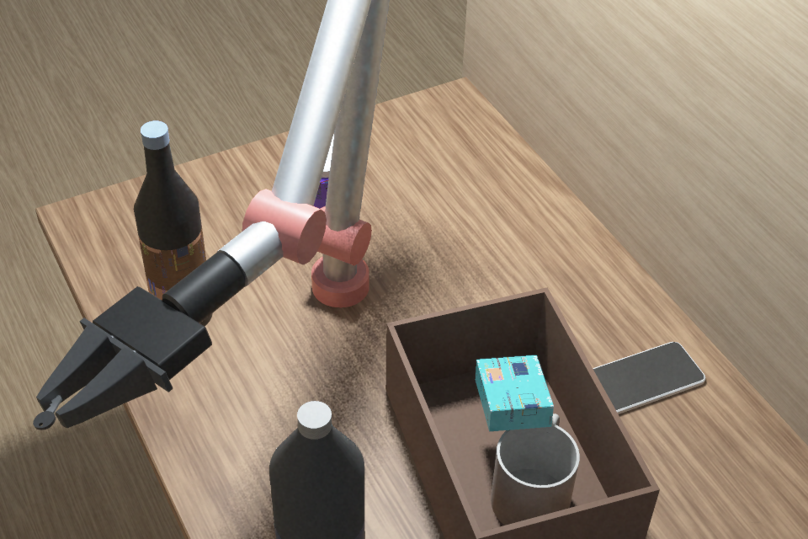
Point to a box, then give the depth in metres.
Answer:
(513,393), 1.332 metres

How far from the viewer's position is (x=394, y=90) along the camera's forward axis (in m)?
2.92

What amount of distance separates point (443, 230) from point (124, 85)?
1473 millimetres

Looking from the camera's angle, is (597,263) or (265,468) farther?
(597,263)

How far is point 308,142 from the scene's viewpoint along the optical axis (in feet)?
3.93

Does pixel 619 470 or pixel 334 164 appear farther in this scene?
pixel 334 164

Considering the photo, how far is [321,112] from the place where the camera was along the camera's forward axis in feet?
3.96

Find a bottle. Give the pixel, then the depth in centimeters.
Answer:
(167, 217), 140.9 centimeters

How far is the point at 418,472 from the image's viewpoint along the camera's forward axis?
4.608 ft

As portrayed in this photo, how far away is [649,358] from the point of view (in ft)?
5.00

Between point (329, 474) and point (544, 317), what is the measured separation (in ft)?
1.51

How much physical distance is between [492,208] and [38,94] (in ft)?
5.11

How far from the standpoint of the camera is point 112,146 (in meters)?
2.75

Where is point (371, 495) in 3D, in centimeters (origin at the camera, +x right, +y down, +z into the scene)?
(-3.7, 25.6, 138.2)

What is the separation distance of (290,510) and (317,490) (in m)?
0.04

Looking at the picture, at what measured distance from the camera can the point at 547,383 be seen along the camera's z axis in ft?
4.92

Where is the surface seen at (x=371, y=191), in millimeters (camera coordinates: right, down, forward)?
(-46, -111, 1745)

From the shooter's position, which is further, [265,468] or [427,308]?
[427,308]

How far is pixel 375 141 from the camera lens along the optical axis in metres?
1.82
